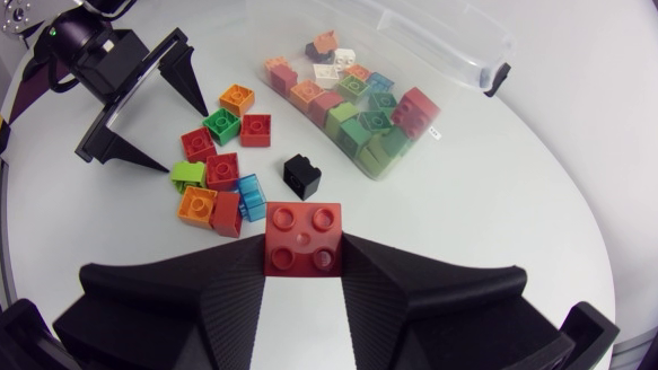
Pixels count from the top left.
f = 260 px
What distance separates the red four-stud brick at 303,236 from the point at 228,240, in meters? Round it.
0.15 meters
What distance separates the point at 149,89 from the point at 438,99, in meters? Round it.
0.38 meters
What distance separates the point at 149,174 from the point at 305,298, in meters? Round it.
0.21 meters
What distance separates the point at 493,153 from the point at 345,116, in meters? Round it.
0.27 meters
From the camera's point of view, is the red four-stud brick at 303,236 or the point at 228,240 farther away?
the point at 228,240
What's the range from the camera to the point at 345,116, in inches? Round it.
10 inches
